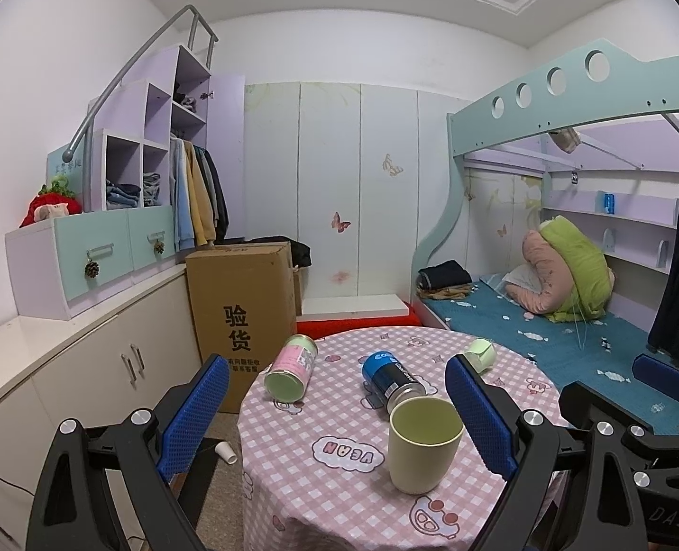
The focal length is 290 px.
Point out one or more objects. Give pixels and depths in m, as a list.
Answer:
- pale green cup (425, 450): 0.227 m
- pink checked cloth (318, 493): 0.270 m

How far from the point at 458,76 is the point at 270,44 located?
1.40 m

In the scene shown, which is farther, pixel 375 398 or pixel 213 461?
pixel 213 461

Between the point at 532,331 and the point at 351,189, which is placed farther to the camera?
the point at 351,189

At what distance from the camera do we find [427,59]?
164.7 cm

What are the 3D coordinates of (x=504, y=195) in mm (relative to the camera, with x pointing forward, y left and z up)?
(1903, -1257, 610)

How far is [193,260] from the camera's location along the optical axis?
1139 millimetres

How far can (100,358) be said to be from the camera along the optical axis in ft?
1.87

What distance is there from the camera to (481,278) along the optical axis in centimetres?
203.1

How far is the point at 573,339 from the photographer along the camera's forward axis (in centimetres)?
107.6

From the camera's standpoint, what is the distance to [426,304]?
69.09 inches

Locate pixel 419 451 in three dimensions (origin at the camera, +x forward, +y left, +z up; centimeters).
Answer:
(22.9, -7.5, -16.4)

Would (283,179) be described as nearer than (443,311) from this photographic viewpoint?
No

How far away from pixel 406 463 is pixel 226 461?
1.16 m

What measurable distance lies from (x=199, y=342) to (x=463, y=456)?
1.25 meters

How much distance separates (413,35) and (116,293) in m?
2.44

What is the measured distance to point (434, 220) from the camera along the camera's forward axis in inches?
75.77

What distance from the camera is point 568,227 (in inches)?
54.23
